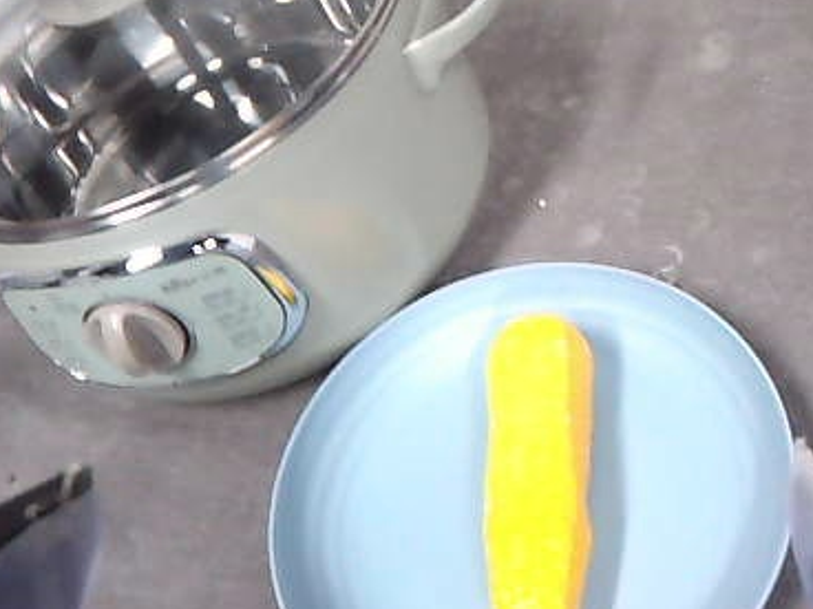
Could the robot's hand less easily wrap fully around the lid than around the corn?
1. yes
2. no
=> 1
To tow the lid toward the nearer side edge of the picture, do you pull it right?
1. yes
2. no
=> 2
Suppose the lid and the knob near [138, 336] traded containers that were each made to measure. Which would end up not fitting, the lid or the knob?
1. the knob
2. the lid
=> 2
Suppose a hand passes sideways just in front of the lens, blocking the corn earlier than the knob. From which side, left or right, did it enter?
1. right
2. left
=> 1
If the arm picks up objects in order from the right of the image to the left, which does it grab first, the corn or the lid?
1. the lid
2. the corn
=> 2
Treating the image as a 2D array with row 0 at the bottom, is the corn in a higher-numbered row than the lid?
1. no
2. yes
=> 1
